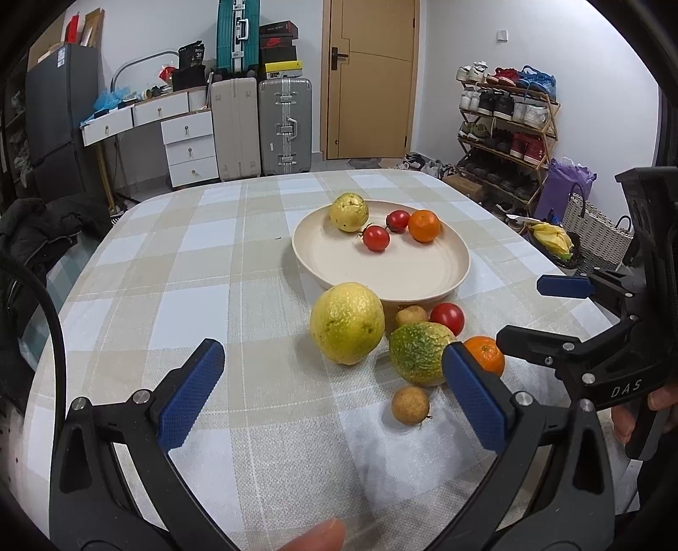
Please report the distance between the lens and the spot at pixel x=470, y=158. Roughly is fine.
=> ~159 centimeters
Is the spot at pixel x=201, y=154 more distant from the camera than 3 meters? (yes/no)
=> No
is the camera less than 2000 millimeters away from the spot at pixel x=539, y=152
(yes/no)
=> Yes
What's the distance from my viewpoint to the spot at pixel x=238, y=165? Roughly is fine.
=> ~158 centimeters
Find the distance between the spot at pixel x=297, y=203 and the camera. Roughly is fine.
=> ~41 centimeters
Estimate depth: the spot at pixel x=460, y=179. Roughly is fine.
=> ~150 centimeters
